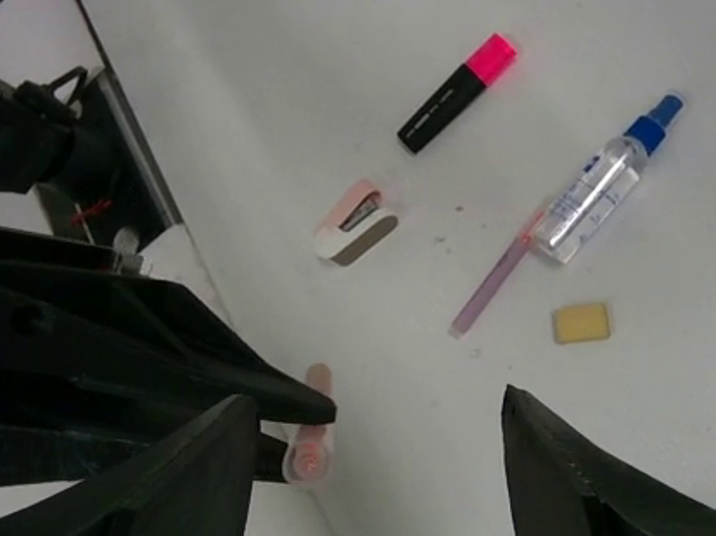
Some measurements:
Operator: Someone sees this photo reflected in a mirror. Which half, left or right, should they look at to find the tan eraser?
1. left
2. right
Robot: 1
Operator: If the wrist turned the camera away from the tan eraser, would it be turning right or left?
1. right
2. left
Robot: 2
